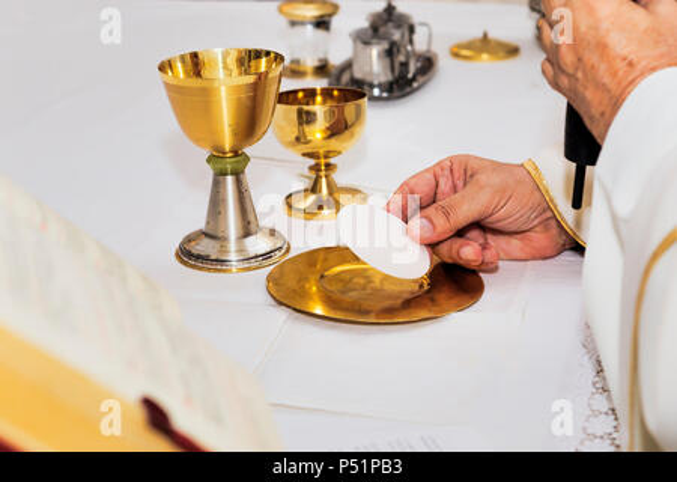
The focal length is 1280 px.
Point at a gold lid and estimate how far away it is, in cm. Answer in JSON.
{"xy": [485, 50], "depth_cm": 171.8}
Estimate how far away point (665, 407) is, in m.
0.800
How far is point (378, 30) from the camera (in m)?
1.482
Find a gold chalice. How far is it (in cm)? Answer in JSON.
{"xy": [226, 130], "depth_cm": 104.3}
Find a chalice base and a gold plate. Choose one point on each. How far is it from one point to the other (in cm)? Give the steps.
Chalice base: at (232, 252), depth: about 108.2 cm
Gold plate: at (369, 289), depth: about 101.7 cm
Offset across the image: about 11.8 cm
Depth offset = 108.2 - 101.7 = 6.5 cm
Straight-line distance = sqrt(offset across the image^2 + depth offset^2) = sqrt(11.8^2 + 6.5^2) = 13.5 cm
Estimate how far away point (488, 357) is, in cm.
93.6
